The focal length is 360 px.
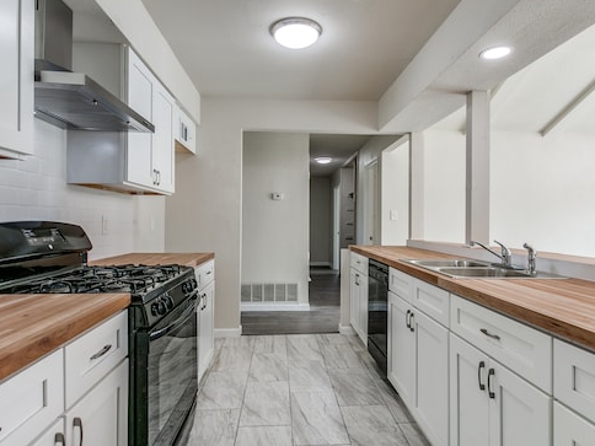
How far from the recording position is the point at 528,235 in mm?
4736

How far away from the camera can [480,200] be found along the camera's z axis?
2.60m

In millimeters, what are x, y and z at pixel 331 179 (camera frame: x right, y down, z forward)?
(862, -1085, 8973)

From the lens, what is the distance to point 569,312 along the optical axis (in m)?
0.96

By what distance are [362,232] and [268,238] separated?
189 centimetres

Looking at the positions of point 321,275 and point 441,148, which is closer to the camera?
point 441,148

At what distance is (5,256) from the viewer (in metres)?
1.41

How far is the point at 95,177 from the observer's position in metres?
2.00

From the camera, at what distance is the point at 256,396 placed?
2.39 m

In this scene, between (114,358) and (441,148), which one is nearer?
(114,358)

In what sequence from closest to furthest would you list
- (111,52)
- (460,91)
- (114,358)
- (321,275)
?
1. (114,358)
2. (111,52)
3. (460,91)
4. (321,275)

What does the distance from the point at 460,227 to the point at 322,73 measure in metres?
2.99

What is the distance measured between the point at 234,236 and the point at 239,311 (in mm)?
740

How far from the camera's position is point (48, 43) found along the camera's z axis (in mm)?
1560

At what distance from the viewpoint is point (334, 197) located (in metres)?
8.55

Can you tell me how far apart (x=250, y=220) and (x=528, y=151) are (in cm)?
385

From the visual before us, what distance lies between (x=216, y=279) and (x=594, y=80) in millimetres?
4514

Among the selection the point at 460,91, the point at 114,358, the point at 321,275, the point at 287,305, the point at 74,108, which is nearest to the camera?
the point at 114,358

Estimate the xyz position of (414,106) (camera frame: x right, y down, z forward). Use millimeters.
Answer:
(963, -956, 2881)

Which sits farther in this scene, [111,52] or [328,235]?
[328,235]

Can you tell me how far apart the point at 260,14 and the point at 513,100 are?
3.40 m

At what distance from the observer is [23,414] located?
801 millimetres

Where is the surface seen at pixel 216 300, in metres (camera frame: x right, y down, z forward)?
(-0.79, 0.76, 3.57)
